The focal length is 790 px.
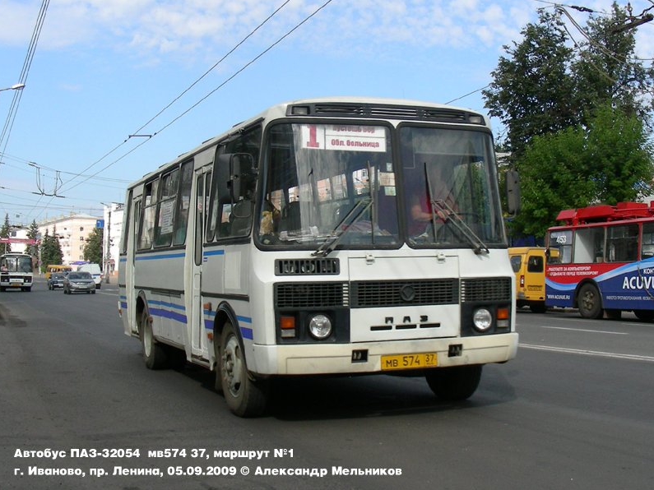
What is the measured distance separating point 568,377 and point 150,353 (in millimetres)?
5745

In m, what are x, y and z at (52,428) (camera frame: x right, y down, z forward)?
(-2.53, 1.69, 7.27)

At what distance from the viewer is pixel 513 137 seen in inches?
1625

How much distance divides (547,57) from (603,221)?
1948cm

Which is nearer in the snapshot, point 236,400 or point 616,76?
point 236,400

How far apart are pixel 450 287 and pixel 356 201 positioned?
3.74 feet

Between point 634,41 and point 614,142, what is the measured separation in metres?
13.3

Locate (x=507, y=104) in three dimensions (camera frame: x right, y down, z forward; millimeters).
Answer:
(9497, -7361, 41474)

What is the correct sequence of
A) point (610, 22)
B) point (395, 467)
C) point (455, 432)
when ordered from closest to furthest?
1. point (395, 467)
2. point (455, 432)
3. point (610, 22)

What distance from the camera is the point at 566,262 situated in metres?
24.5

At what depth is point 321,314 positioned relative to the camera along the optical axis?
6.61 metres

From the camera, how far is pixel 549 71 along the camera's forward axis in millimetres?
39818

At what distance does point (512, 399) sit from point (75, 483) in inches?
184

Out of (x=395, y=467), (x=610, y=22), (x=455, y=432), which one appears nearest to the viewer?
(x=395, y=467)

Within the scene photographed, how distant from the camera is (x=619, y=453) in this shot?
6013 mm

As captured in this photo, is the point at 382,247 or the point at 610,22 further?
the point at 610,22

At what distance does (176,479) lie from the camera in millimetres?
5480

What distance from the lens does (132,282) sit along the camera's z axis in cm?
1253

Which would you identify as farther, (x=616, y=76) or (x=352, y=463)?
(x=616, y=76)

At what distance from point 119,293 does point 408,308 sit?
7.83 metres

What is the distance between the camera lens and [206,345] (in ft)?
27.7

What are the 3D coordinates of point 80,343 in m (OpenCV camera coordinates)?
(-4.98, 1.99, 15.96)

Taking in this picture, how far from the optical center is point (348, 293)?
6.68 metres
